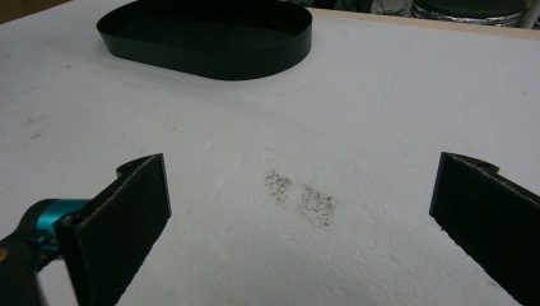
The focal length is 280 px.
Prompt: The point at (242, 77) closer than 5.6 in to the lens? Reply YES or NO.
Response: NO

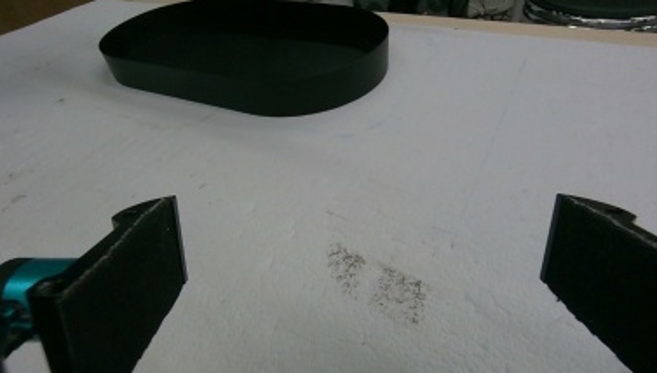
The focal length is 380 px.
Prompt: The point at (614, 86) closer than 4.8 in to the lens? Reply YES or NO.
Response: NO

